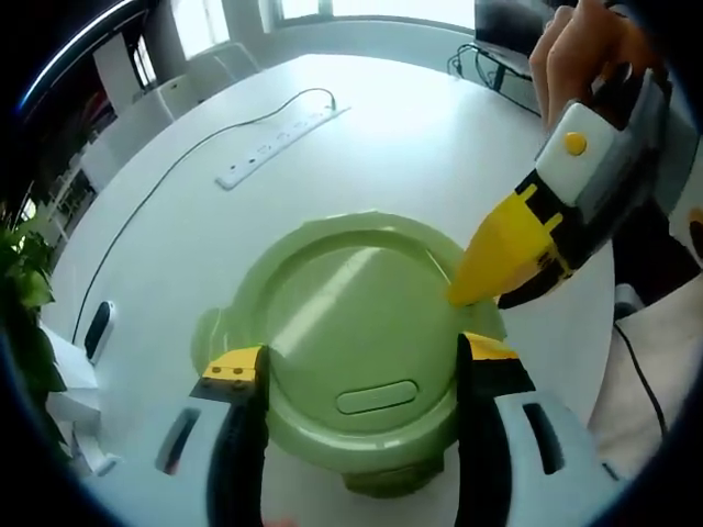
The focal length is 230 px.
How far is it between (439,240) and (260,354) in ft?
0.418

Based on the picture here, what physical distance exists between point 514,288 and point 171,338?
0.986ft

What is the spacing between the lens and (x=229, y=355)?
0.299 ft

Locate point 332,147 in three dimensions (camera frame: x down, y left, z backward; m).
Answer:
(-0.156, 0.039, -0.325)

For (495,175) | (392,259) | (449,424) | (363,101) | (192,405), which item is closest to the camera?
(192,405)

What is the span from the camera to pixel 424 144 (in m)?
0.324

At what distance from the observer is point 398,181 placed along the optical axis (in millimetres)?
280

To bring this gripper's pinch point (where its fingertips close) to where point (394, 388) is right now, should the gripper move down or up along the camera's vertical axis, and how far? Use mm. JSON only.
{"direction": "down", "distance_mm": 22}

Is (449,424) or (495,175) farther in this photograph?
(495,175)

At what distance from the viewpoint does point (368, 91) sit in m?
0.448

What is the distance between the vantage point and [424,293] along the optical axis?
0.443ft

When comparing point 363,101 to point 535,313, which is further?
point 363,101

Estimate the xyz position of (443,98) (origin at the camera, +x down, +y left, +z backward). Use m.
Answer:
(-0.359, -0.200, -0.434)

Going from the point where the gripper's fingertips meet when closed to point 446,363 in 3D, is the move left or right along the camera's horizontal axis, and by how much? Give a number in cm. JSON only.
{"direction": "right", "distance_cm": 5.2}

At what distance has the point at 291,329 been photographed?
12.5cm

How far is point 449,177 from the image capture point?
0.284m

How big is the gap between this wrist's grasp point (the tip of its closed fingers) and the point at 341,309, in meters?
0.020

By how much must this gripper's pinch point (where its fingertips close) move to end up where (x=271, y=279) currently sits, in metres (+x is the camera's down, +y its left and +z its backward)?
(-0.033, 0.051, -0.013)

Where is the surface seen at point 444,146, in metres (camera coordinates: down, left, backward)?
(-0.164, -0.135, -0.322)

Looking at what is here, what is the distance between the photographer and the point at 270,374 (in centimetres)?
10.9

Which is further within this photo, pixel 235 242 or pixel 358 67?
pixel 358 67

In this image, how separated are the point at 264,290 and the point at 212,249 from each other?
0.160 m

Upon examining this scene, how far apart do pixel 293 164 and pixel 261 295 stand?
0.235m

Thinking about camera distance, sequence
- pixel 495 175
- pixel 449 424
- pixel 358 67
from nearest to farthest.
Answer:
pixel 449 424 → pixel 495 175 → pixel 358 67

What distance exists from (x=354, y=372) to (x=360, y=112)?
0.426 meters

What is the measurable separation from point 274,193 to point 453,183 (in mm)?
232

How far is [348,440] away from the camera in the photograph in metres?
0.089
